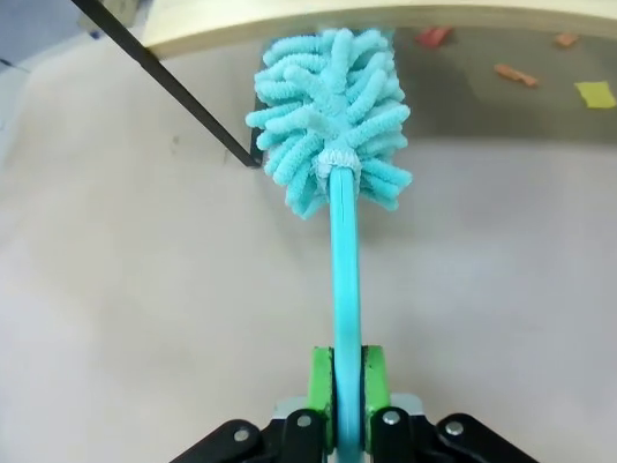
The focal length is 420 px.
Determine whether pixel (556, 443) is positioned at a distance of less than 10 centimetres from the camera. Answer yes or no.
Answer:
no
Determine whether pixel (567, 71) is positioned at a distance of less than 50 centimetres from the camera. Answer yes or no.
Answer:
yes
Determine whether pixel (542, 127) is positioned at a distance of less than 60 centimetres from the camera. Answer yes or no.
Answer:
yes
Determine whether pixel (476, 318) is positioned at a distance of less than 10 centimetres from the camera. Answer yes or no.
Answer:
no
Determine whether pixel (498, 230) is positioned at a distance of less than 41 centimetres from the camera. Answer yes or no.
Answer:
yes
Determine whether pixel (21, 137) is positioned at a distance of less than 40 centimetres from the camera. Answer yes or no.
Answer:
no
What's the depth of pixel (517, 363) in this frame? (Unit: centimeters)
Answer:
Somewhere near 24.0 centimetres.
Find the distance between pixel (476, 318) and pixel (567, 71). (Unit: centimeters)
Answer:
Somewhere around 20.5 centimetres.
